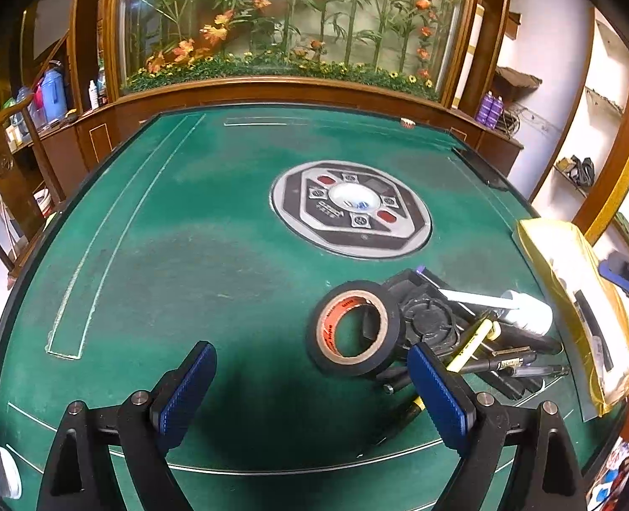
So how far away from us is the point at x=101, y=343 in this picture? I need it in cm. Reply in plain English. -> About 14.1 centimetres from the camera.
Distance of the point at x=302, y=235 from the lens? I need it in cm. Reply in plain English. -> Looks like 24.4 centimetres.
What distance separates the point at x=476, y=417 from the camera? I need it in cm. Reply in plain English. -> 5.6 centimetres.
